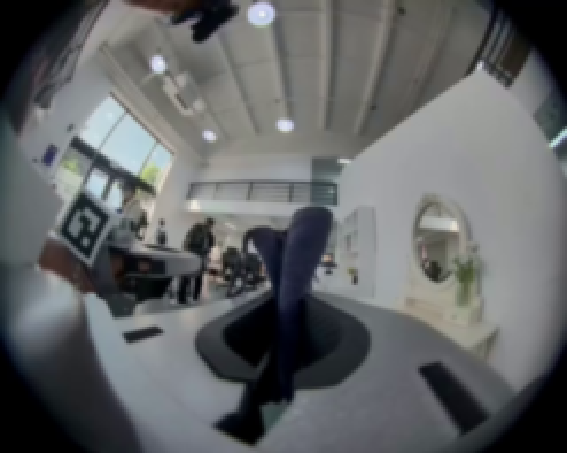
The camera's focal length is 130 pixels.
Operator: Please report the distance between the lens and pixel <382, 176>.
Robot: roughly 148 centimeters
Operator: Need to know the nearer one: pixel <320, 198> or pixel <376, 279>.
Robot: pixel <376, 279>
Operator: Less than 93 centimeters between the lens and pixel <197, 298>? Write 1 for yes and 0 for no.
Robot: 0
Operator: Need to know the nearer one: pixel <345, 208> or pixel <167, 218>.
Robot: pixel <345, 208>
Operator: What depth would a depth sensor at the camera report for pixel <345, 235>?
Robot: roughly 230 centimeters
